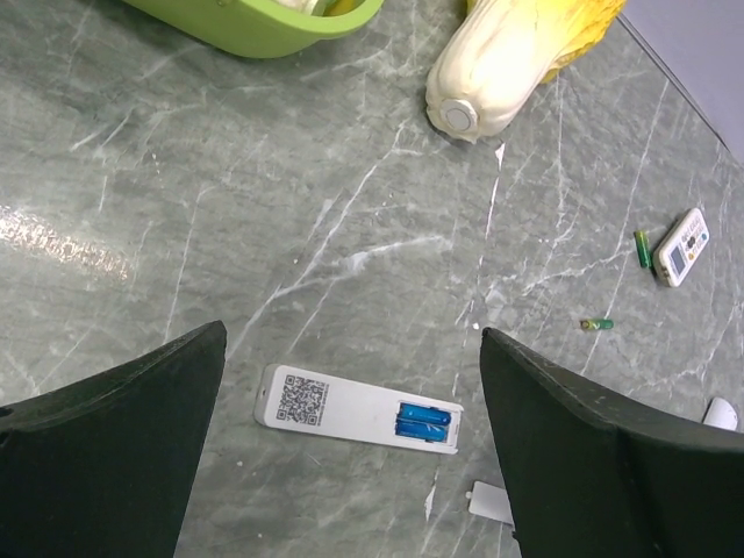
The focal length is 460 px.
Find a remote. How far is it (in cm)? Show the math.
Pixel: (358, 409)
Edges: (354, 439), (363, 384)
Size in pixels = √((363 - 354)² + (439 - 384)²) = 56 px
Physical size ≈ 3.4 cm
Distance = focal length · physical size / size in pixels = 460 · 3.4 / 56 = 27.9 cm
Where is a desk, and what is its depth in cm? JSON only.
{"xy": [233, 233], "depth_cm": 27.5}
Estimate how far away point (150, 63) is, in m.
0.259
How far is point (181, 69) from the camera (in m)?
0.268
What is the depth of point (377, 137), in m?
0.341
